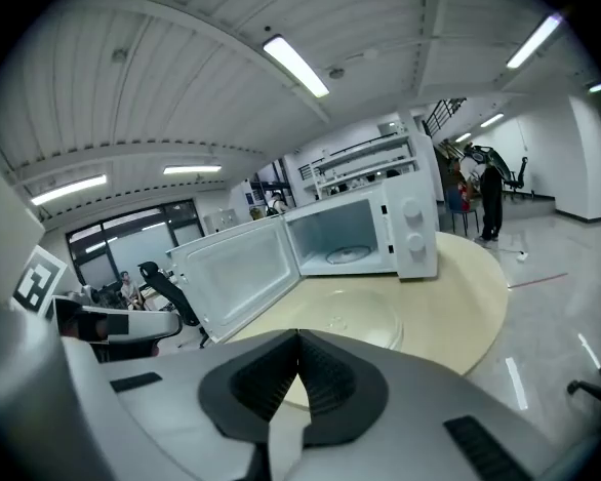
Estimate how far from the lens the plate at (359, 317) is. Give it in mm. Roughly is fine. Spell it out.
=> two hundred ninety-three millimetres
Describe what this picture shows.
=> A gripper's wide-angle view of an open white microwave on a round, light wooden table with a clear glass plate in front of it, in a bright workspace with people and office chairs in the background.
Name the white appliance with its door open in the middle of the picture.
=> a microwave oven
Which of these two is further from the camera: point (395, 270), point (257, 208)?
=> point (257, 208)
